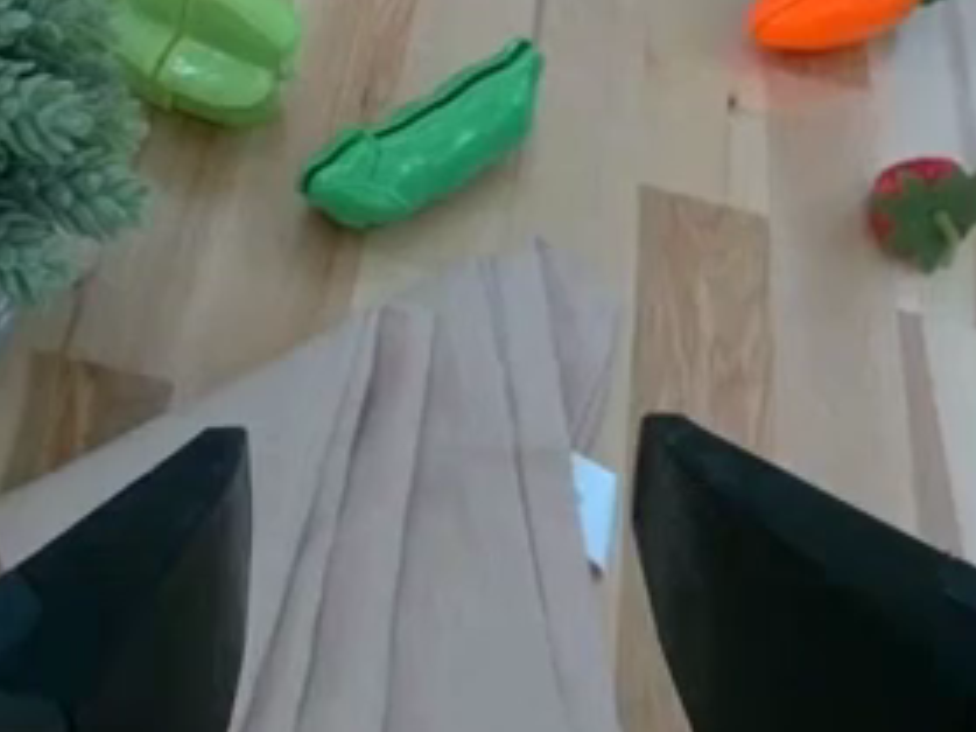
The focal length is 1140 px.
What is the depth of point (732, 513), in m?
0.08
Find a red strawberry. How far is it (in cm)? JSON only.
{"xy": [925, 204], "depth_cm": 37.0}
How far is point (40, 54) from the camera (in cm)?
24.9
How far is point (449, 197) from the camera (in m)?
0.37
